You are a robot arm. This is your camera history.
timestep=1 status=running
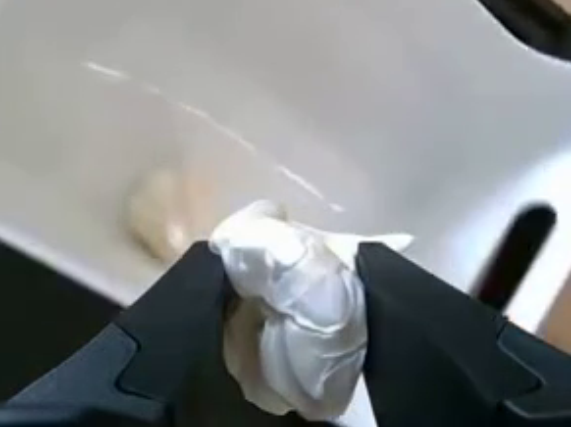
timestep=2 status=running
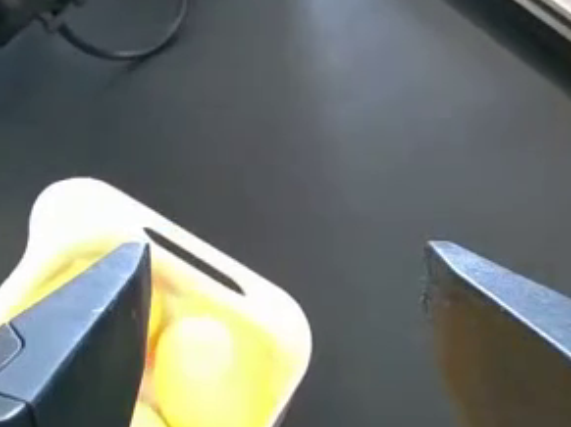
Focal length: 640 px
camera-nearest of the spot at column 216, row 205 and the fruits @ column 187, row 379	The fruits @ column 187, row 379
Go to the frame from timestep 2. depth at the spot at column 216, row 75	41.0 cm
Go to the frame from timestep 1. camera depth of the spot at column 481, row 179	24.7 cm
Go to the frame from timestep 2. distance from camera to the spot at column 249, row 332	28.2 cm
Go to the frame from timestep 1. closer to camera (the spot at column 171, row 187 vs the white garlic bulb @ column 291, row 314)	The white garlic bulb @ column 291, row 314
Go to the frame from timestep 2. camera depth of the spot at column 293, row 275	34.4 cm
